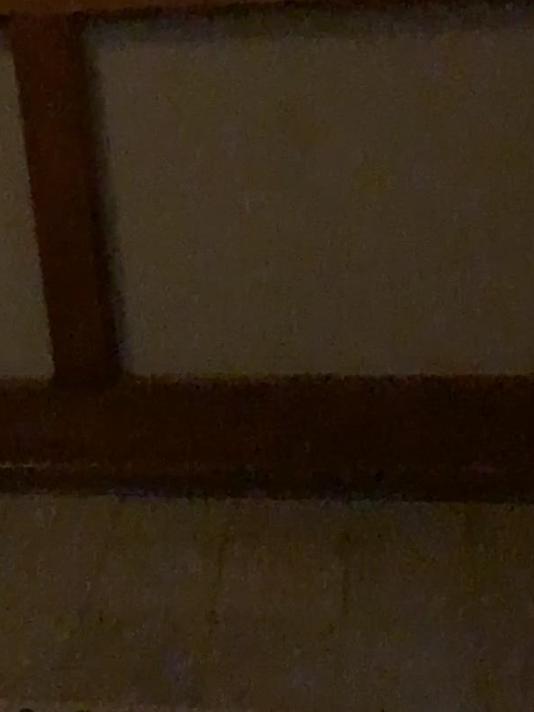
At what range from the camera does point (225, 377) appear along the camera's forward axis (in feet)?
8.21

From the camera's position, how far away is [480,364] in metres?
2.45

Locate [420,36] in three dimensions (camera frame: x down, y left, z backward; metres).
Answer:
(-0.49, -0.24, -2.19)

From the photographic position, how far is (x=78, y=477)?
101 inches

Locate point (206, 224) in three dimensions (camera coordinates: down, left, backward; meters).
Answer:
(-0.22, 0.10, -2.38)

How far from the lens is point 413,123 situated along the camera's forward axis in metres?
2.26

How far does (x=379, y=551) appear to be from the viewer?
2.42 m

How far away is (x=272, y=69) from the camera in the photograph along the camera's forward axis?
224 centimetres

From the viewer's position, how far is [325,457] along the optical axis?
8.25 ft

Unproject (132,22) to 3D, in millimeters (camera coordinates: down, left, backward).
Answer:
(-524, 211, -2205)

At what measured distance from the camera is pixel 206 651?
7.22 feet

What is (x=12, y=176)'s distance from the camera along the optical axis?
7.75 feet
